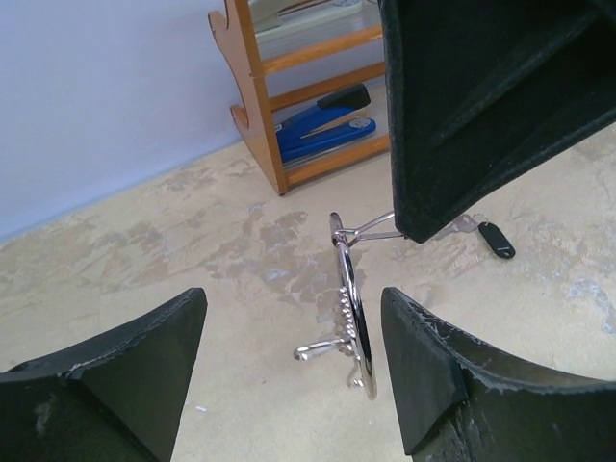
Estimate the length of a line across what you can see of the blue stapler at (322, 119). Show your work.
Actual span ≈ 5.9 cm
Edge pixels: (316, 103), (333, 147)
Span in the image = √((333 − 316)² + (147 − 103)²) = 47 px
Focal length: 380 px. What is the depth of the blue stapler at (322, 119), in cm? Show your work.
Depth = focal length × actual span / span in the image = 380 × 5.9 / 47 = 47.7 cm
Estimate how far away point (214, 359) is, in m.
0.327
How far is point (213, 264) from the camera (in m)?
0.399
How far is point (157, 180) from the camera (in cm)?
50.5
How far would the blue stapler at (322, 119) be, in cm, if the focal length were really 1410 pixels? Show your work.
Depth = focal length × actual span / span in the image = 1410 × 5.9 / 47 = 177.0 cm
